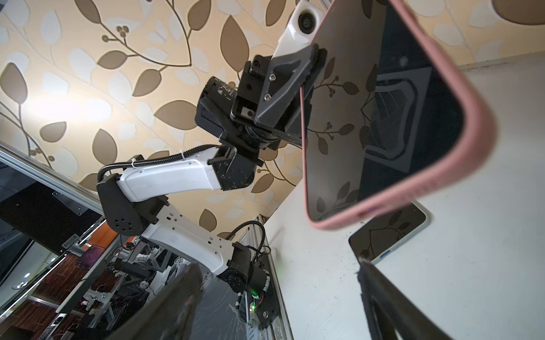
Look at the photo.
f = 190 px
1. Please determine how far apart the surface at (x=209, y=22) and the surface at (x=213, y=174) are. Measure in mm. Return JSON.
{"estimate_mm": 540}
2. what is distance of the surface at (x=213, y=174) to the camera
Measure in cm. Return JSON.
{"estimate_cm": 32.8}
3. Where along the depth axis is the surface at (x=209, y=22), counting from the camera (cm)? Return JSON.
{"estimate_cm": 61.2}
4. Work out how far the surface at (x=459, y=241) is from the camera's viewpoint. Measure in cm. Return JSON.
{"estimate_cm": 28.5}
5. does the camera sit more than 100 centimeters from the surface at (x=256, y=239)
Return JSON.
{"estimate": false}
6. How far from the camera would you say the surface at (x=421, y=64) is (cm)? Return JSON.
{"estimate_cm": 6.0}
